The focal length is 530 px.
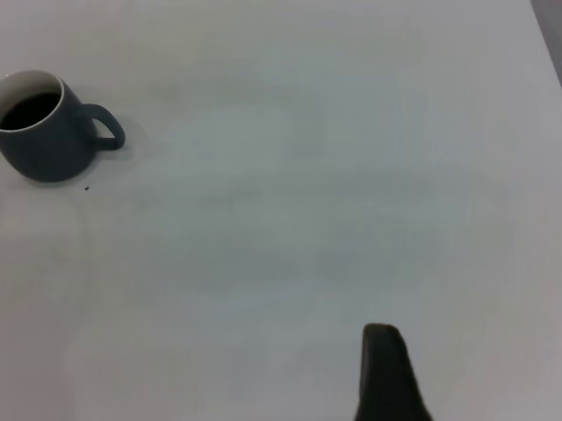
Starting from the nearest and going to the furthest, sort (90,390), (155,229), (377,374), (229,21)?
(377,374) → (90,390) → (155,229) → (229,21)

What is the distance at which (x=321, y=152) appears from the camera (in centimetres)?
55.5

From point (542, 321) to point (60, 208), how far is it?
0.461m

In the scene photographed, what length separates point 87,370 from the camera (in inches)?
18.10

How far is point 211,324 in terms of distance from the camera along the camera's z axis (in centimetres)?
47.4

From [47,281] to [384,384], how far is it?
0.467m

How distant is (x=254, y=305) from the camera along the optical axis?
0.481 metres

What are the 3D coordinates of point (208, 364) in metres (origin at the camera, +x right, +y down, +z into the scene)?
(-0.058, 0.128, 0.459)

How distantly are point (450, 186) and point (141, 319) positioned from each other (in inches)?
12.62

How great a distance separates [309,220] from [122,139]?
21.7 cm

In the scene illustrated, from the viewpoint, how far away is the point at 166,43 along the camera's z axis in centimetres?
63.3

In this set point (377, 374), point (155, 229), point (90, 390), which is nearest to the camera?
point (377, 374)

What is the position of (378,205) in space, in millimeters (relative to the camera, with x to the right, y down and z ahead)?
(100, -9, 524)

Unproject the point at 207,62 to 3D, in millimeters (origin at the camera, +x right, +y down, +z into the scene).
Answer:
(-79, -176, 617)

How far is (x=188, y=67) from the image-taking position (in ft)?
2.014

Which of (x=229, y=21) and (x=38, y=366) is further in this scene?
(x=229, y=21)

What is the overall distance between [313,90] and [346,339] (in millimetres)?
279

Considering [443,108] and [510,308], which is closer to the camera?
[510,308]

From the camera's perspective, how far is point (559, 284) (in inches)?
18.93

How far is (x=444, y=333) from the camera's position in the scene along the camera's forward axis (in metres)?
0.463

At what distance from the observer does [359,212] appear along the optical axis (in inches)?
20.51

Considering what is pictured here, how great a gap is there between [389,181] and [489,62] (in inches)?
7.70

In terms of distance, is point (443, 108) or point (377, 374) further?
point (443, 108)
